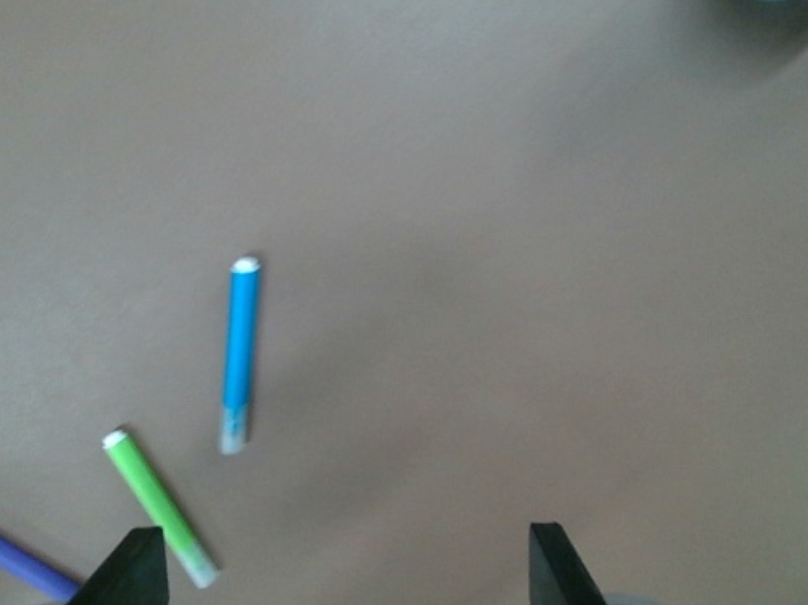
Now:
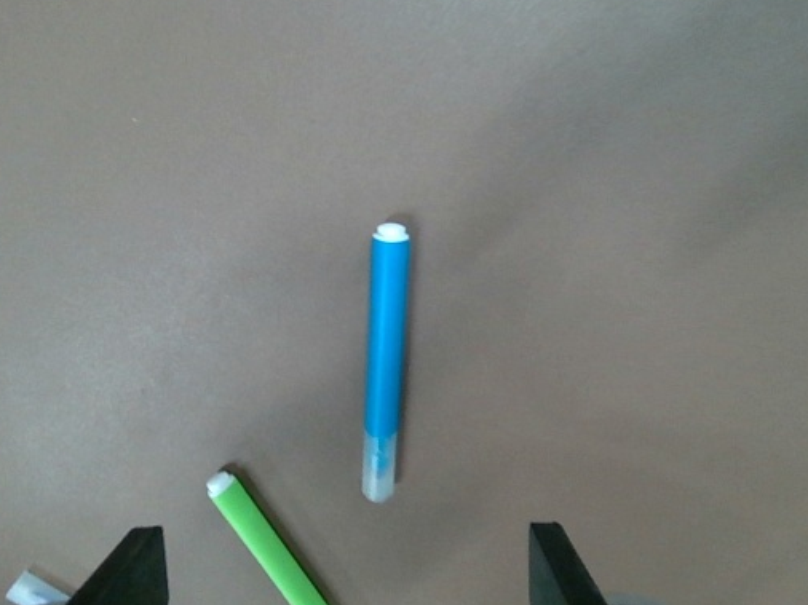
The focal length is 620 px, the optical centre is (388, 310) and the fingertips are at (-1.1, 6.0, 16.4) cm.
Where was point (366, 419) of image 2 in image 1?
[223, 395]
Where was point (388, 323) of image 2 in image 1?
[241, 330]
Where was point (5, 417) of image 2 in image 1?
out of view
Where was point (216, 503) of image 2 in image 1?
[109, 454]
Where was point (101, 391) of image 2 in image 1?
[26, 367]
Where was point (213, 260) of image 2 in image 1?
[118, 275]
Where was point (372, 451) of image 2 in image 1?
[227, 418]
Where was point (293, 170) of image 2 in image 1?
[179, 216]
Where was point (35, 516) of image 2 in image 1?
out of view
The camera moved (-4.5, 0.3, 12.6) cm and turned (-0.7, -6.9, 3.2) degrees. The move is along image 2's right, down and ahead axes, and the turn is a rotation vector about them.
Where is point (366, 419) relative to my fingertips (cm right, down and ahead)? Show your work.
Match in image 1: (223, 395)
Lens distortion: small
Corrected for the turn = (223, 395) rotated by (0.7, 6.9, -3.2) degrees = (306, 392)
Parallax in x = 306 − 366 = -60 px
Pixels from centre = 306 − 388 = -82 px
Depth = (focal length × move right − pixels from centre × move ahead) ÷ parallax = (620 × (-4.5) − (-82) × 12.6) ÷ (-60) = (-2790 − (-1033.2)) ÷ (-60) = -1756.8 ÷ (-60) = 29.3 cm
Right of the camera = (x − centre x) × depth ÷ focal length = (366 − 388) × 29.3 ÷ 620 = -1.0 cm
Down from the camera = (y − centre y) × depth ÷ focal length = (419 − 310) × 29.3 ÷ 620 = 5.2 cm
Offset = (right, down, depth) − fingertips = (-1.0, 5.2, 29.3) − (-1.1, 6.0, 16.4) = (0.1, -0.8, 12.9) cm
Between the fingers? no
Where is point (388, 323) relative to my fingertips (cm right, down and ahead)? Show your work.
Match in image 1: (241, 330)
Lens distortion: small
Corrected for the turn = (241, 330) rotated by (0.7, 6.9, -3.2) degrees = (319, 328)
Parallax in x = 319 − 388 = -69 px
Pixels from centre = 319 − 388 = -69 px
Depth = (focal length × move right − pixels from centre × move ahead) ÷ parallax = (620 × (-4.5) − (-69) × 12.6) ÷ (-69) = (-2790 − (-869.4)) ÷ (-69) = -1920.6 ÷ (-69) = 27.8 cm
Right of the camera = (x − centre x) × depth ÷ focal length = (388 − 388) × 27.8 ÷ 620 = 0.0 cm
Down from the camera = (y − centre y) × depth ÷ focal length = (323 − 310) × 27.8 ÷ 620 = 0.6 cm
Offset = (right, down, depth) − fingertips = (0.0, 0.6, 27.8) − (-1.1, 6.0, 16.4) = (1.1, -5.4, 11.4) cm
Between the fingers? no
